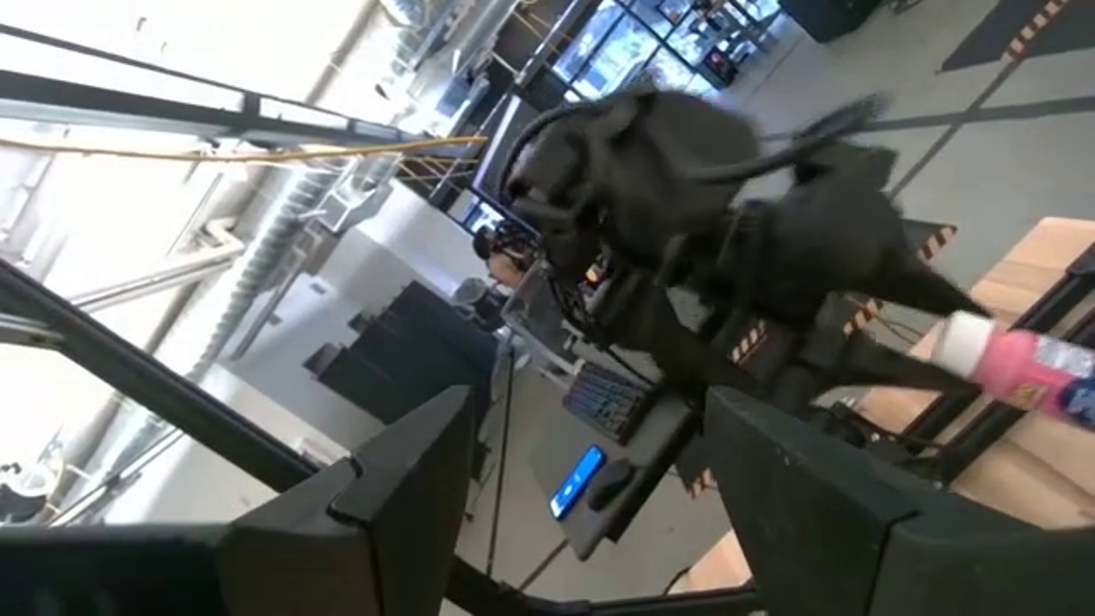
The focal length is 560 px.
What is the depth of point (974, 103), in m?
2.443
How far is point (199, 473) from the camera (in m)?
4.724
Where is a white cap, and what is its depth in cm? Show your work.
Location: (967, 327)
Opposite edges: (949, 369), (976, 316)
Size in pixels = √((976 − 949)² + (369 − 316)²) = 59 px
True size ≈ 3.1 cm
Depth = focal length × true size / size in pixels = 560 × 3.1 / 59 = 29.4 cm
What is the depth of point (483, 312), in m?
5.083
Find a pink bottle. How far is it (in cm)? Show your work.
Location: (1032, 370)
Opposite edges: (1009, 403), (1030, 333)
Size in pixels = √((1030 − 1009)² + (403 − 333)²) = 73 px
True size ≈ 3.8 cm
Depth = focal length × true size / size in pixels = 560 × 3.8 / 73 = 29.2 cm
